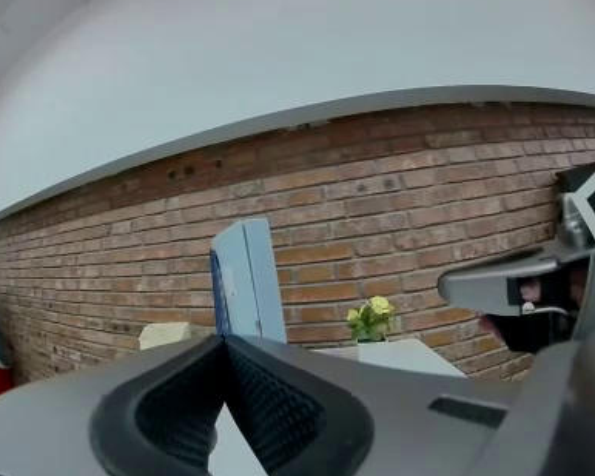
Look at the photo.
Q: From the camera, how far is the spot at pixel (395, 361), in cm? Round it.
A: It's roughly 57 cm from the lens.
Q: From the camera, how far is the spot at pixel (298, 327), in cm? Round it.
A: It's roughly 70 cm from the lens.
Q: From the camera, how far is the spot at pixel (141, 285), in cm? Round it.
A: It's roughly 73 cm from the lens.
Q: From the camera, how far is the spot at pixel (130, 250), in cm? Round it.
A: It's roughly 74 cm from the lens.
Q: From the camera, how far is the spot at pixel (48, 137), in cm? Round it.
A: It's roughly 66 cm from the lens.
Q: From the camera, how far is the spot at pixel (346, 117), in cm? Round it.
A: It's roughly 73 cm from the lens.
